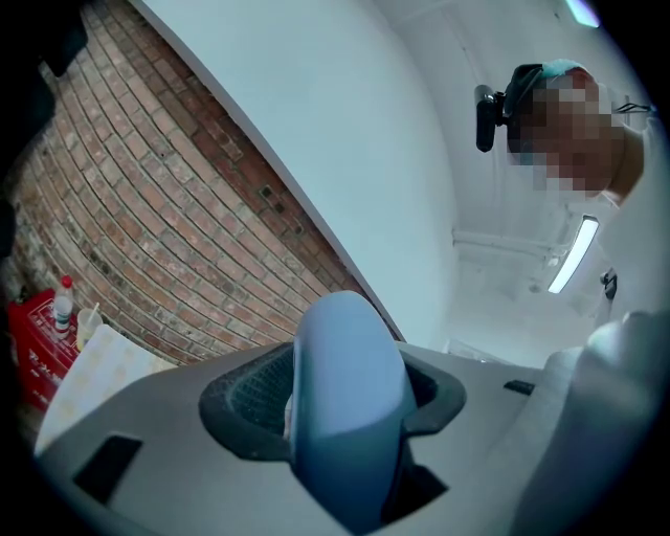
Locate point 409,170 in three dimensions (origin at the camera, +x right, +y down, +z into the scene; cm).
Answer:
(49.0, -65.0, 89.5)

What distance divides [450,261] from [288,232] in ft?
7.016

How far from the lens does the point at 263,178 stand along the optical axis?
1.805ft

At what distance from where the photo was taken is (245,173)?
506mm

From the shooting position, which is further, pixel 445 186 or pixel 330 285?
pixel 445 186

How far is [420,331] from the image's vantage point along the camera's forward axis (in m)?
1.673

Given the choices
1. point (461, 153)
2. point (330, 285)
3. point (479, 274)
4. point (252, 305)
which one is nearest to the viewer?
point (252, 305)

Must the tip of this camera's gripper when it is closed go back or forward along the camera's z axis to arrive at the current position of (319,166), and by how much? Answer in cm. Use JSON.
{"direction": "forward", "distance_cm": 41.5}

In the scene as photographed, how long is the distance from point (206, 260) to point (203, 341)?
13.87 inches

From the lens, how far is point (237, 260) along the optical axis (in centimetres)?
55.8

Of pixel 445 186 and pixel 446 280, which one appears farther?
pixel 446 280

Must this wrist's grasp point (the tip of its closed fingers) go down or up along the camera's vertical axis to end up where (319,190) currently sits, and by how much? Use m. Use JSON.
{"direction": "up", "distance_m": 0.343}

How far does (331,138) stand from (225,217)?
506mm

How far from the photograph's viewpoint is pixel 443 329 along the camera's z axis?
2.717 meters

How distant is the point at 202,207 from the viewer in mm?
444

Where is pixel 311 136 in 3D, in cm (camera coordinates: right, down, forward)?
(-8.8, -47.8, 47.4)

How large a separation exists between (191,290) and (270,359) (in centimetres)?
63.0

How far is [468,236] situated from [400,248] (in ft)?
5.153

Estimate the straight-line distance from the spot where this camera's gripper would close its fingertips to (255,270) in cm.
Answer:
60.7

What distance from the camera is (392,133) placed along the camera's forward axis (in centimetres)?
72.7

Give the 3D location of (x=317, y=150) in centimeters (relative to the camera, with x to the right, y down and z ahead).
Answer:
(-6.7, -43.4, 50.2)

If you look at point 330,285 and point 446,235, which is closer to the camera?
point 330,285

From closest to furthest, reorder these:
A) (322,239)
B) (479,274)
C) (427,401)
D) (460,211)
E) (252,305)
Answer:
(427,401), (252,305), (322,239), (460,211), (479,274)

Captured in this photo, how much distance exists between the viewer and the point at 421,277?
1307 mm

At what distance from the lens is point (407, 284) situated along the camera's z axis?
115.2cm

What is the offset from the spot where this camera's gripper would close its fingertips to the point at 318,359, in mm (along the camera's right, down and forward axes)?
(-19, 4, -20)

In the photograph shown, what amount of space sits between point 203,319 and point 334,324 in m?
0.687
